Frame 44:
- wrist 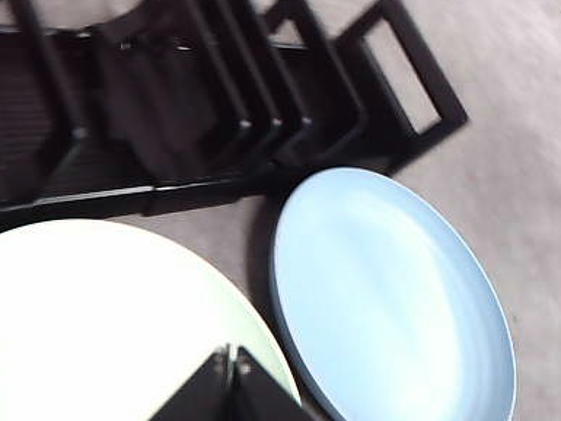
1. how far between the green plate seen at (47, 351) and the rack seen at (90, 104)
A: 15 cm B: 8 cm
A
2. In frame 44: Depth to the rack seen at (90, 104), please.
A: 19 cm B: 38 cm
B
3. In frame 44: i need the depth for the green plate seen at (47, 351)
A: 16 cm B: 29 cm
B
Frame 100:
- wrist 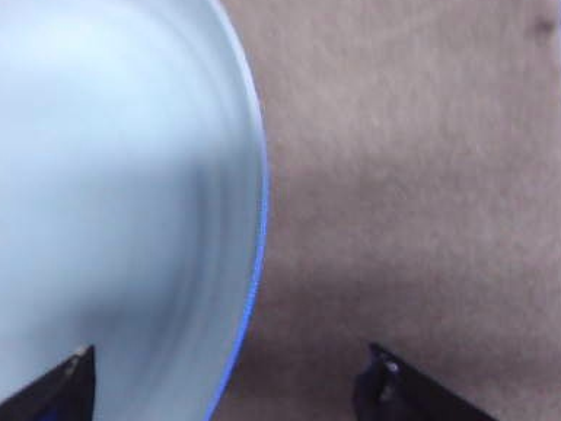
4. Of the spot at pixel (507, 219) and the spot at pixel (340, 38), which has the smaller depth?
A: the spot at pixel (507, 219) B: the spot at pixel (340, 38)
A
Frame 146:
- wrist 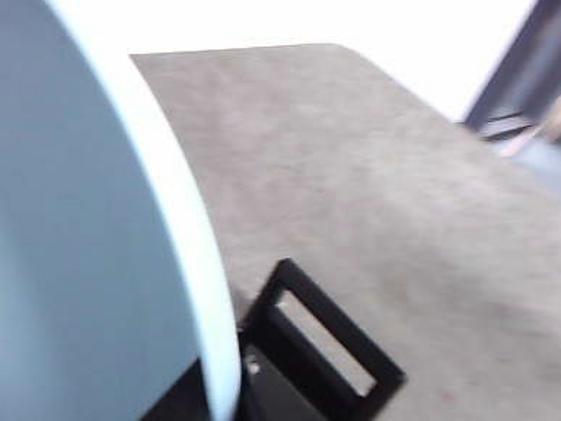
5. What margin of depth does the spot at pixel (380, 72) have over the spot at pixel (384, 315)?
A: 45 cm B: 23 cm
A
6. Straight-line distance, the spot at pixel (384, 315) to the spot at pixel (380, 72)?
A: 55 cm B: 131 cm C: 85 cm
A
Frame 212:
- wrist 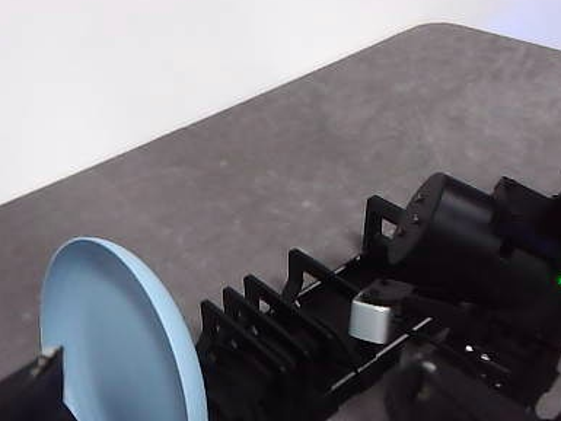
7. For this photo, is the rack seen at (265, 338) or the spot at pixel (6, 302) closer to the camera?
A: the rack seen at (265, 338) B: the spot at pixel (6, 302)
A
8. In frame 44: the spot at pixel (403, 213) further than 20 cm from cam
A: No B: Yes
B
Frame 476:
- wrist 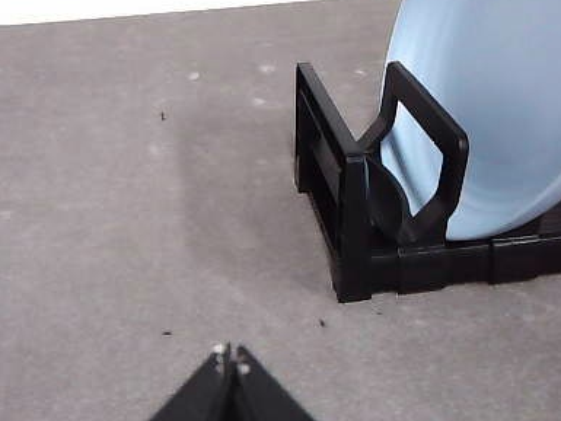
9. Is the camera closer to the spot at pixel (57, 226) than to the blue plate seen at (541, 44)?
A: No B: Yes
A
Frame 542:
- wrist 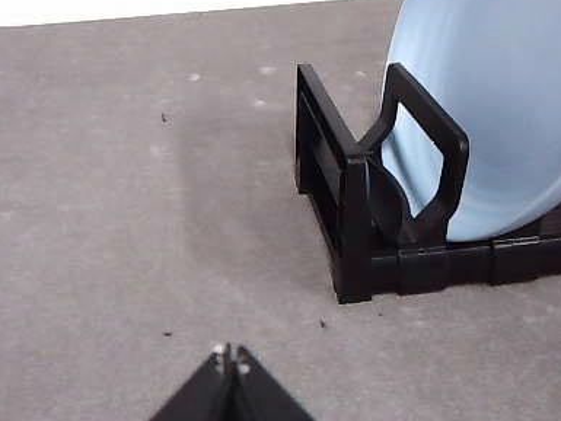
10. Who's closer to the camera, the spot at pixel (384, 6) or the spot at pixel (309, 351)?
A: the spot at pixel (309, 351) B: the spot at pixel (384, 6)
A
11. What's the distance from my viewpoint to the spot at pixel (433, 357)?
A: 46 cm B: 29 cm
B
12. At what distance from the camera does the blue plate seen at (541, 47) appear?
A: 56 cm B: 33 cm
B
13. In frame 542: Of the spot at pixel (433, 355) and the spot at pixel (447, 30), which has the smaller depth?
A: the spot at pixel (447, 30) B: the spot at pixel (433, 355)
B
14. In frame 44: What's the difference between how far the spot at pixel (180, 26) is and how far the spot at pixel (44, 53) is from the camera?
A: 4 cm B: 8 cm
B
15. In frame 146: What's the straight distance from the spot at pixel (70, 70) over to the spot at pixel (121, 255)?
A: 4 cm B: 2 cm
A
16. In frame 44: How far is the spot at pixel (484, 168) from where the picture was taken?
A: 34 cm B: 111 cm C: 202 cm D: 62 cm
D
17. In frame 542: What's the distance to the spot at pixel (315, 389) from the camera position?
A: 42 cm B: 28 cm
B
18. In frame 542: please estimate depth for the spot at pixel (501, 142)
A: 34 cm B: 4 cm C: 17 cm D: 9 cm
A
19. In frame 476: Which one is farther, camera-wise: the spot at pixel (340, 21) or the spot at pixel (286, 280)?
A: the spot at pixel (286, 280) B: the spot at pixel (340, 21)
B
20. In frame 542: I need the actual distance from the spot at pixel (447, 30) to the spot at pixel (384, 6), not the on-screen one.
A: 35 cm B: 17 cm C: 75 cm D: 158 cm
A
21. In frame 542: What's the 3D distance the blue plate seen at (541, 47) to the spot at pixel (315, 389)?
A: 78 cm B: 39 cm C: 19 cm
C
